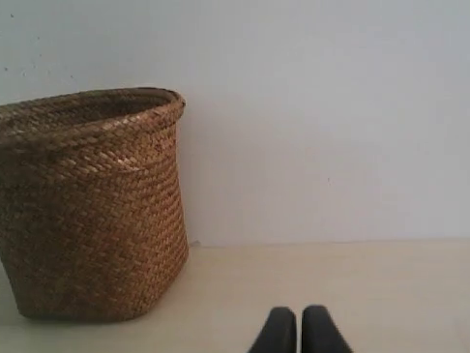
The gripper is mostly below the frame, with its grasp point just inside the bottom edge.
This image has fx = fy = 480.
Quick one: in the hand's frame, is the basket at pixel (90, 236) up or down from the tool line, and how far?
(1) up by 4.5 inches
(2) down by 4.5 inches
(2) down by 4.5 inches
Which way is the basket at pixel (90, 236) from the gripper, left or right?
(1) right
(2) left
(2) left
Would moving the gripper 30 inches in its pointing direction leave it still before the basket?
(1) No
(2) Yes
(1) No
